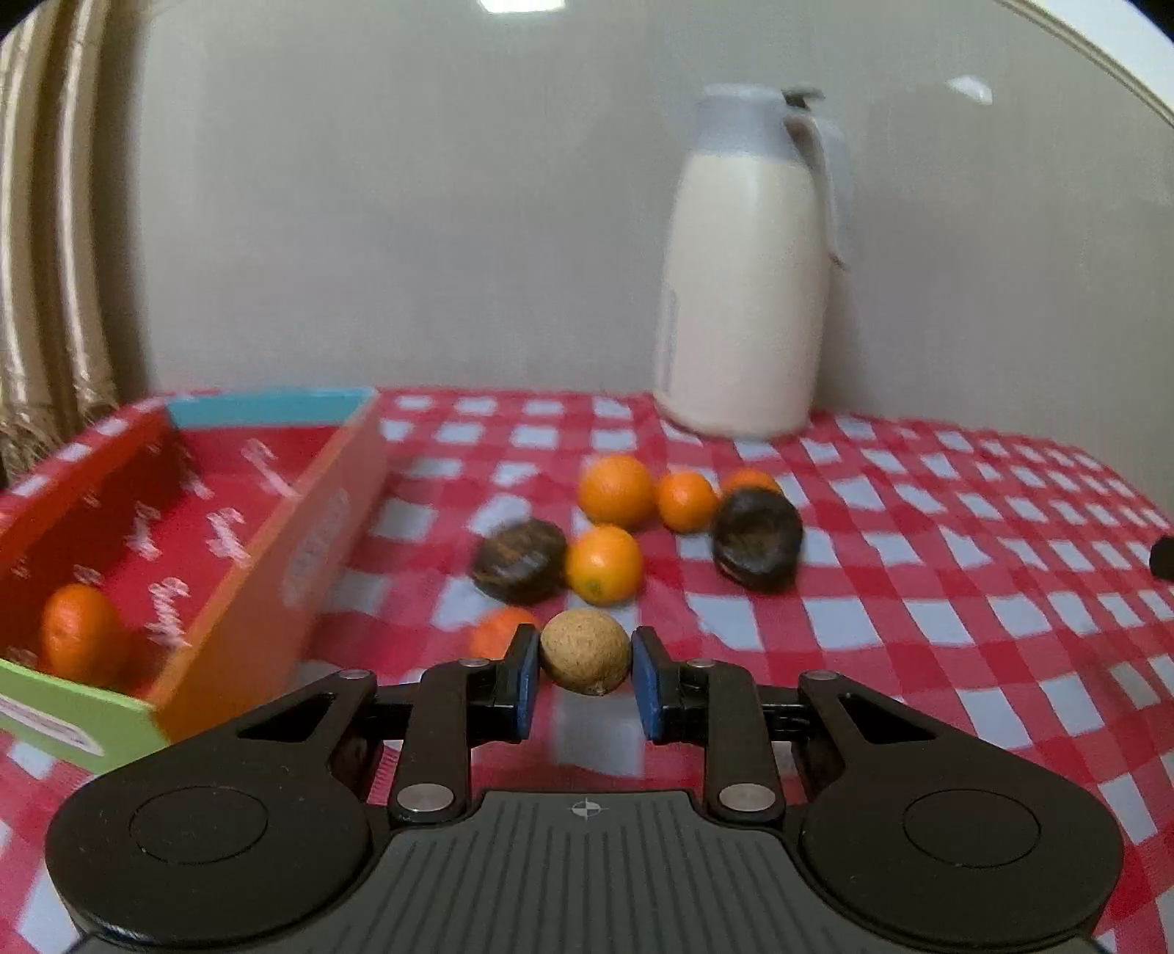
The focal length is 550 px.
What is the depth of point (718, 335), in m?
0.358
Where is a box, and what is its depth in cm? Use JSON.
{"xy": [213, 514], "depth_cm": 27.0}
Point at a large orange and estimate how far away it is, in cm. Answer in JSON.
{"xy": [687, 501], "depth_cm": 27.0}
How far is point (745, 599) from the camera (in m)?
0.237
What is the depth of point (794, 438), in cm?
40.0
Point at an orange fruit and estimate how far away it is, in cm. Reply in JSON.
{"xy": [605, 561], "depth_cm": 21.9}
